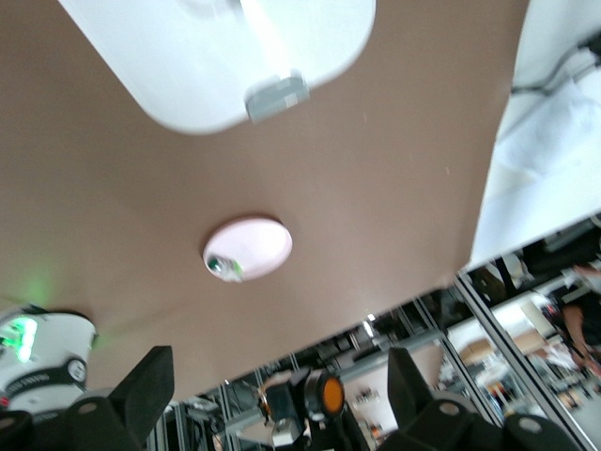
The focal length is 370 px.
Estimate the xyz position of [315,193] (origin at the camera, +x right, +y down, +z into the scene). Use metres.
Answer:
(0.025, -0.071, 0.715)

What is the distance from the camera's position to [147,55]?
294mm

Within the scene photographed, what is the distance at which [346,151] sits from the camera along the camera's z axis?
660mm

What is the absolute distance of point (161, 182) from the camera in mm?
576

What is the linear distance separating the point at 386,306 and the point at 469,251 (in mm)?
332

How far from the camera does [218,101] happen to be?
342 millimetres

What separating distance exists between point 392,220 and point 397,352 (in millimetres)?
760

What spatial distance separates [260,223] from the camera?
2.329 feet

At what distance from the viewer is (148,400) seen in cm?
12.8

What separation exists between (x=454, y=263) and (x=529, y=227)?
28.4 cm

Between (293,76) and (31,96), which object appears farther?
(31,96)

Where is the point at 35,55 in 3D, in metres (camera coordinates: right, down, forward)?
(-0.296, -0.191, 0.399)

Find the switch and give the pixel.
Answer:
[327,395]

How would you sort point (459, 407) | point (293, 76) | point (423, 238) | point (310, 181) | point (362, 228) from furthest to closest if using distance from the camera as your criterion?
point (423, 238) > point (362, 228) > point (310, 181) > point (293, 76) > point (459, 407)

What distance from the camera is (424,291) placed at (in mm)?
1292

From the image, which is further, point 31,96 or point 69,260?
point 69,260

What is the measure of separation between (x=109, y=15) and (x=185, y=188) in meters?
0.349

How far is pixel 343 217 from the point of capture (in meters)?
0.806
